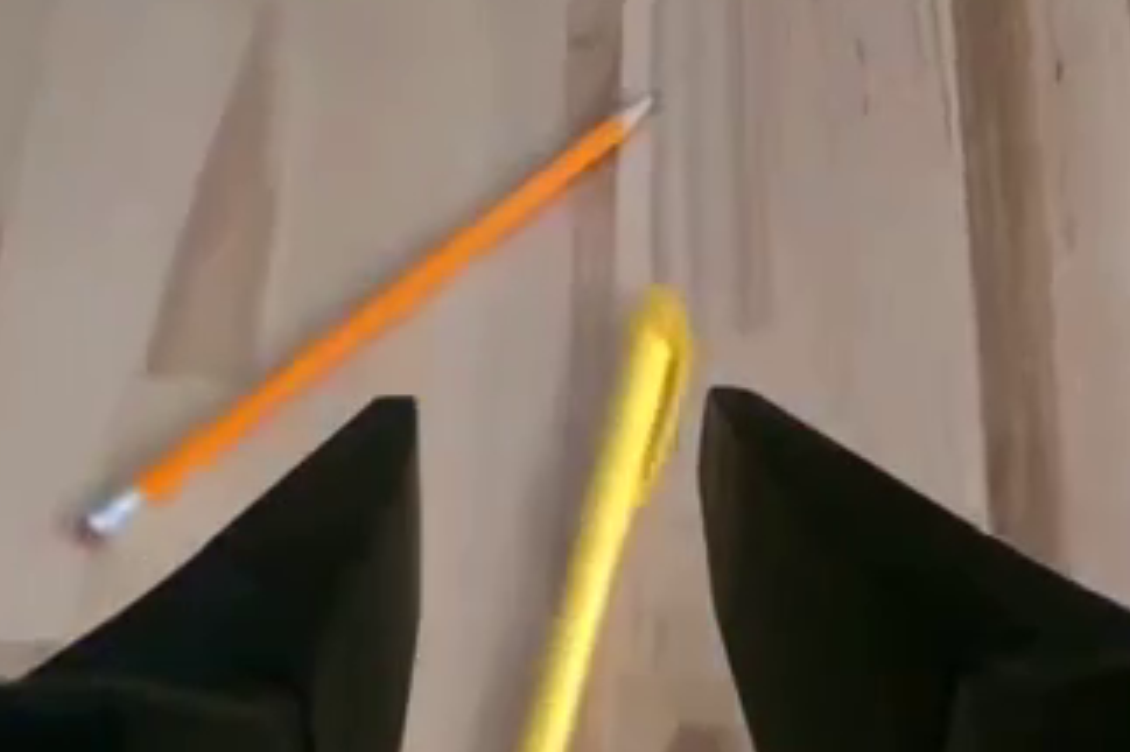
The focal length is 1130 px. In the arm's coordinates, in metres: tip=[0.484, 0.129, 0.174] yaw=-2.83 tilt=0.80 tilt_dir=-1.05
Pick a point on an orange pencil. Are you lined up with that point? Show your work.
Orange pencil: at (355, 327)
Spot straight below the gripper: (644, 620)
Error right in the picture ≈ -0.070 m
Error up in the picture ≈ 0.074 m
Picture right, in the arm's axes = (cos(yaw), sin(yaw)) = (cos(-2.83), sin(-2.83)) = (-0.952, -0.307)
Picture up, in the arm's axes = (-sin(yaw), cos(yaw)) = (0.307, -0.952)
Move = error right × picture right + error up × picture up = -0.070 × (-0.952, -0.307) + 0.074 × (0.307, -0.952) = (0.089, -0.049) m
Goal = tip + move = (0.484, 0.129) + (0.089, -0.049) = (0.573, 0.080) m
Length of the move = √(0.089² + (-0.049)²) = 0.102 m
Lined up (within 0.02 m)? 0.102 ≥ 0.02, so no
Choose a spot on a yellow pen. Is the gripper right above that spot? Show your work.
Yellow pen: at (599, 554)
Spot straight below the gripper: (644, 620)
Error right in the picture ≈ -0.009 m
Error up in the picture ≈ 0.014 m
Picture right, in the arm's axes = (cos(yaw), sin(yaw)) = (cos(-2.83), sin(-2.83)) = (-0.952, -0.307)
Picture up, in the arm's axes = (-sin(yaw), cos(yaw)) = (0.307, -0.952)
Move = error right × picture right + error up × picture up = -0.009 × (-0.952, -0.307) + 0.014 × (0.307, -0.952) = (0.013, -0.011) m
Goal = tip + move = (0.484, 0.129) + (0.013, -0.011) = (0.497, 0.118) m
Length of the move = √(0.013² + (-0.011)²) = 0.017 m
Lined up (within 0.02 m)? 0.017 < 0.02, so yes
